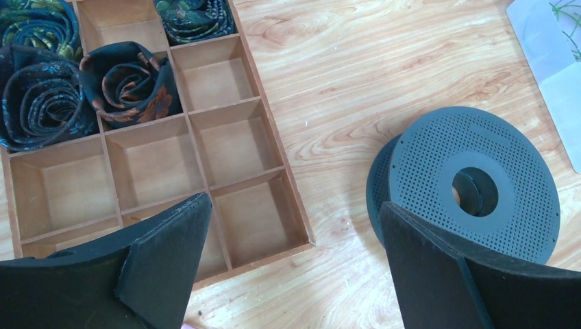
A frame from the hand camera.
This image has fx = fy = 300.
If the gripper moved sideways into the perforated disc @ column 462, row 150, which side of the gripper, right or left, would lead into the contact, as the camera sees it?
right
To come at the perforated disc from its side facing away from the gripper, should you approach it from its right or left, in the camera's view?
right
